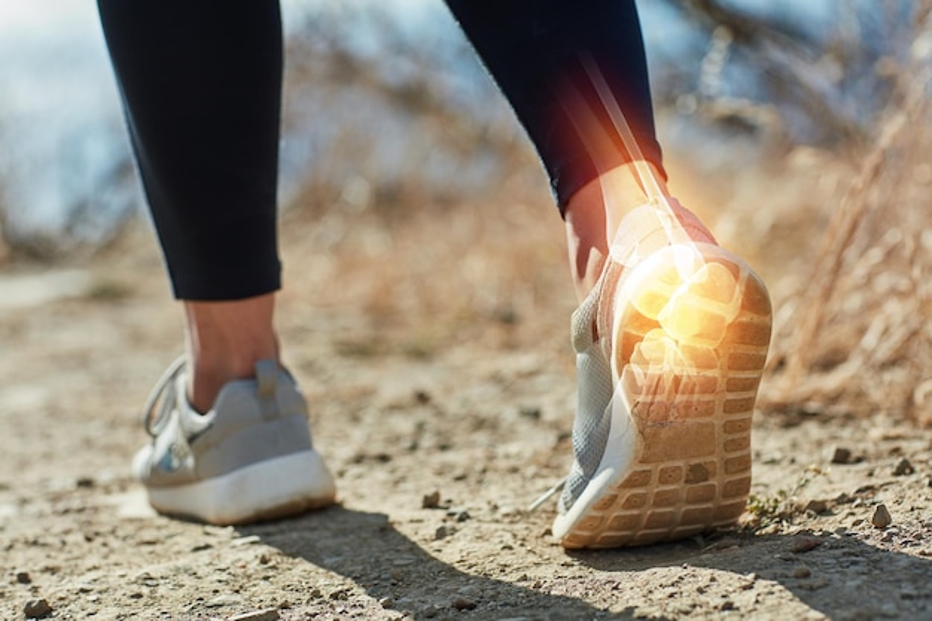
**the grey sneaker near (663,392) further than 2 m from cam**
no

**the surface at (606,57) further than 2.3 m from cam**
no

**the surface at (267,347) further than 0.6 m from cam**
yes

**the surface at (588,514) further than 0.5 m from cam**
yes

